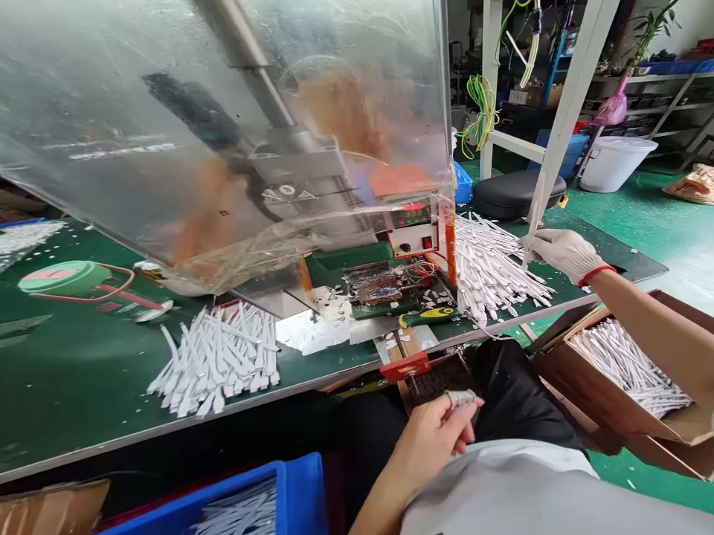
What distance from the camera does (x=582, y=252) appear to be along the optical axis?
0.243 meters

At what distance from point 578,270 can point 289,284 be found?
0.575 metres

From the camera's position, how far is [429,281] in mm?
515

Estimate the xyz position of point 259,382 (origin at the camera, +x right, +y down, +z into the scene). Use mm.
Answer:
(-144, 246, 463)

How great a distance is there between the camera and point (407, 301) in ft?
1.488

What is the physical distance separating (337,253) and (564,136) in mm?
524

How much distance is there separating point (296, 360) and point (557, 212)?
2.733 feet

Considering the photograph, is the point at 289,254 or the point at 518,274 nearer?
the point at 289,254

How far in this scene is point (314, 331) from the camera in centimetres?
51.6

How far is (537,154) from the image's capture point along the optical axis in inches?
17.54

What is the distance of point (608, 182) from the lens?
148.9 centimetres

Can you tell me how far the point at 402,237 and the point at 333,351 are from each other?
0.993 ft

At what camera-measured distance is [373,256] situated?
335 mm

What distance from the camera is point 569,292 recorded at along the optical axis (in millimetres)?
373

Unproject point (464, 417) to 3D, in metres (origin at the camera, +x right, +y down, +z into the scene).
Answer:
(0.123, 0.240, 0.259)

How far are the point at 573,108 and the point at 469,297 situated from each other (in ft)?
1.667

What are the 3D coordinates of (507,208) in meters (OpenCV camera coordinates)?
(0.411, -0.229, 0.573)

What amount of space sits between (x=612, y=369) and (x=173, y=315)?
1.015 metres

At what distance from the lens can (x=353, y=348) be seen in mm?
450

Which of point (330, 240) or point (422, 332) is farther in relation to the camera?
point (422, 332)
